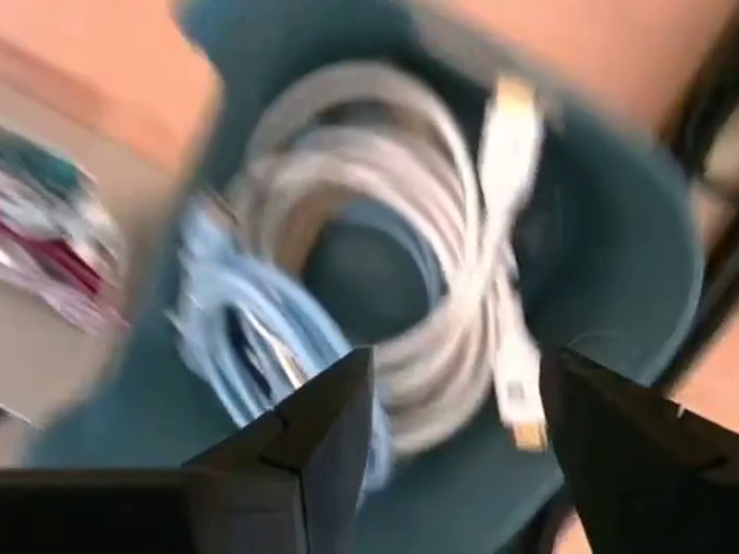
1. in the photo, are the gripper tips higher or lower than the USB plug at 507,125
In the photo, the gripper tips appear lower than the USB plug at 507,125.
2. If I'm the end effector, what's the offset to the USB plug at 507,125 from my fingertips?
Roughly 0.023m right, 0.046m up and 0.079m forward.
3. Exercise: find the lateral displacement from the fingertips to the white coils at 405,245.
About 0.012m left, I think.
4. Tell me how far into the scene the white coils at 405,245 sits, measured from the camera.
I'd say 0.264m.
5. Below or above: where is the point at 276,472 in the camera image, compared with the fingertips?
In the camera image, the point at 276,472 is below the fingertips.
